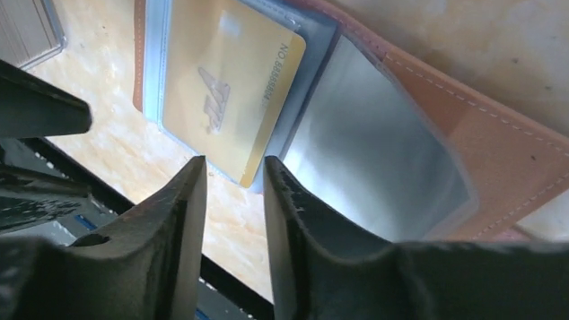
The gripper's remaining advance to be level with the yellow card near (232, 56) is 25 mm.
The distance separating the brown card holder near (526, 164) from the fingertips is 94 mm.
